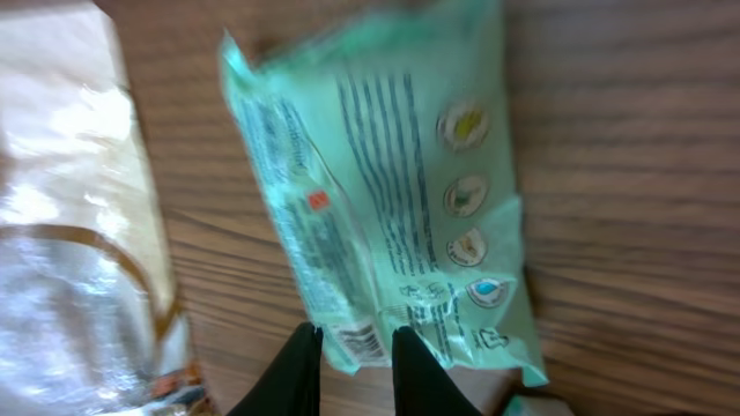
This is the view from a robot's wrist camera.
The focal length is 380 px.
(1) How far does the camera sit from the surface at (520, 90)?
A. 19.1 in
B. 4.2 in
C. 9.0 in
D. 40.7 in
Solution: B
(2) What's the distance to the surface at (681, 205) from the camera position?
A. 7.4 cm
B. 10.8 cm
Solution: B
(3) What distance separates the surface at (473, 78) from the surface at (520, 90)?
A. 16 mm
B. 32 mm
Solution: A
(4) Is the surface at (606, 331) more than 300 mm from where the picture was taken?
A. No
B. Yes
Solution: A
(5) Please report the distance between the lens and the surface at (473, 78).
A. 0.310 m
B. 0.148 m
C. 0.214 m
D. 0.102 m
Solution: D
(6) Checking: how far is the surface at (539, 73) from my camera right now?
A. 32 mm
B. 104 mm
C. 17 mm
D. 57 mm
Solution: B
